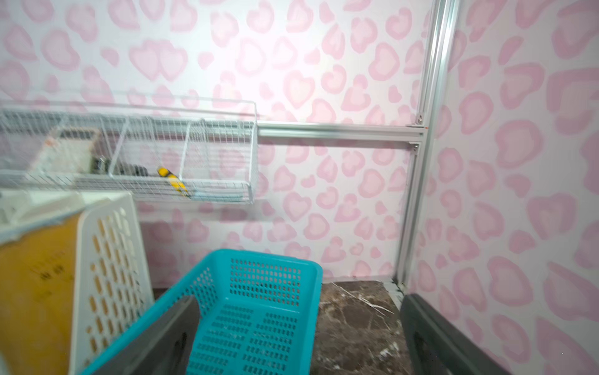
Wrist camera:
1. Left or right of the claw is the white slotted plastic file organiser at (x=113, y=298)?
Left.
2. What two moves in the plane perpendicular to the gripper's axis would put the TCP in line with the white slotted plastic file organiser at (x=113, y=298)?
Left: 10.3 inches / down: 6.8 inches.
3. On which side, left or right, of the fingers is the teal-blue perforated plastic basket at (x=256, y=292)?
Left.
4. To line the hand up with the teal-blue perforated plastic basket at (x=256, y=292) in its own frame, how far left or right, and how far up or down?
Left: 3.7 inches / down: 12.8 inches.
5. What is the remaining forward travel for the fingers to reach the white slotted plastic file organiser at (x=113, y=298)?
5.3 inches.
